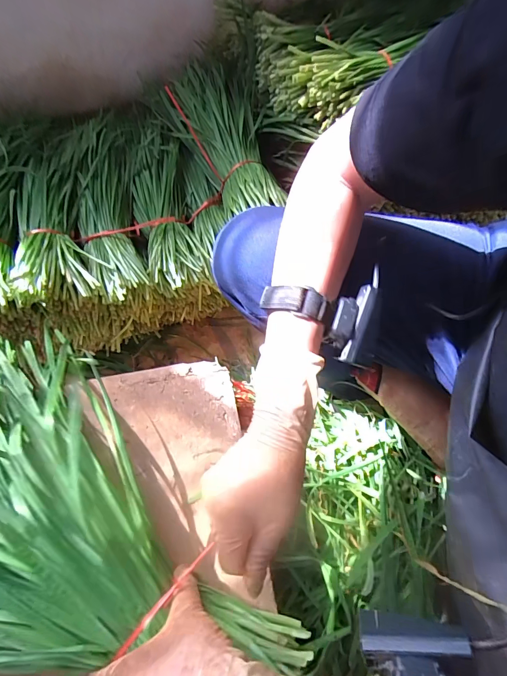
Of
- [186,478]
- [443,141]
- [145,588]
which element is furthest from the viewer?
[186,478]

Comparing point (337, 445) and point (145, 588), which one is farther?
point (337, 445)

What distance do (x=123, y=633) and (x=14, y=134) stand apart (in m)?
0.82

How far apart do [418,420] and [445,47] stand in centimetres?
38.9

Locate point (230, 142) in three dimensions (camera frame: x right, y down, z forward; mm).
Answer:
(-43, -363, 650)

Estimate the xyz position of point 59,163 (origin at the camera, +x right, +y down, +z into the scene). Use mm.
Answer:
(-375, -338, 677)

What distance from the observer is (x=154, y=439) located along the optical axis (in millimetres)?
407

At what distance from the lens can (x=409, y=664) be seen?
0.721ft

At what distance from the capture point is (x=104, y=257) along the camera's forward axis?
612mm

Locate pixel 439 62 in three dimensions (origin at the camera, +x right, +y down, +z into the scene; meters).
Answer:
(0.113, -0.167, 0.212)

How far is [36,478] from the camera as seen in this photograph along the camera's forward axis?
1.034 feet

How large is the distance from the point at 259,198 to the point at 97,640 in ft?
1.94

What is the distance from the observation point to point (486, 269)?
0.39 metres

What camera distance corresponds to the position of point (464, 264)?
1.315 feet

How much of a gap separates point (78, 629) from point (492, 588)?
0.37 metres

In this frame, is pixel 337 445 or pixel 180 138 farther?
pixel 180 138

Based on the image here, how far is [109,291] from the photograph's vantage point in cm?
60.5

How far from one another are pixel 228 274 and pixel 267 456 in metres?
0.21

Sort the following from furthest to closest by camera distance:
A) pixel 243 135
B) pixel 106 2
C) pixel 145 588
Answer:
pixel 106 2 → pixel 243 135 → pixel 145 588

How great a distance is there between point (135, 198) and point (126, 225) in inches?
2.76

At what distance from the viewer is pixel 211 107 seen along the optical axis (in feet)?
2.26

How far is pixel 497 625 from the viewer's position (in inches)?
13.04

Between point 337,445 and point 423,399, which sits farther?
point 337,445
